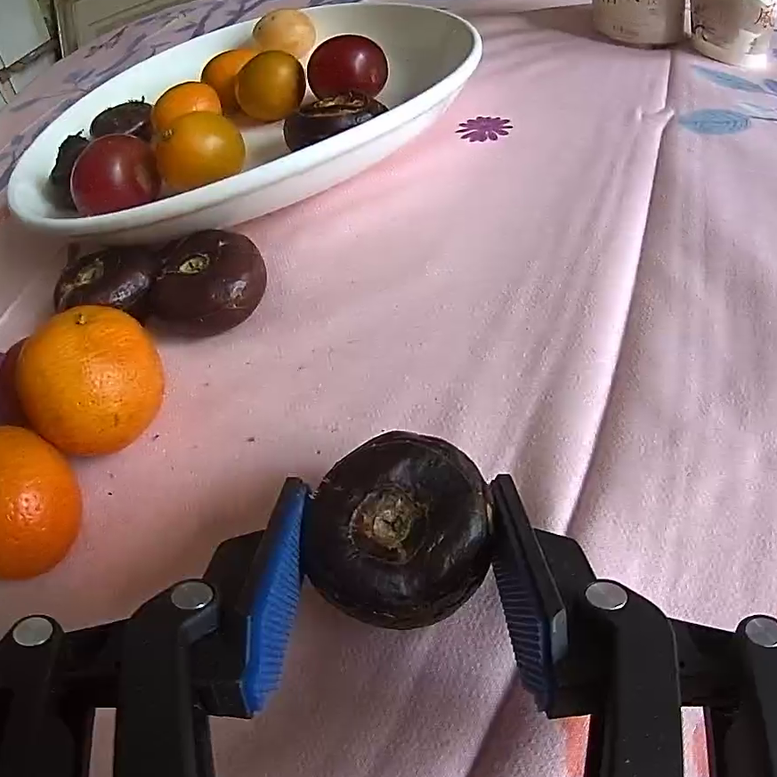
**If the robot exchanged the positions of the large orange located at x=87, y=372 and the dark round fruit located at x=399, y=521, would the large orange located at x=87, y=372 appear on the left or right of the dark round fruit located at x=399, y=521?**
right

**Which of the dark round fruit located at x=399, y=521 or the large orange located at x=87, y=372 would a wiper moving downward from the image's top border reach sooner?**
the large orange

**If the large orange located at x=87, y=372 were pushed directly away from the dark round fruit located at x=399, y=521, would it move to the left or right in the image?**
left

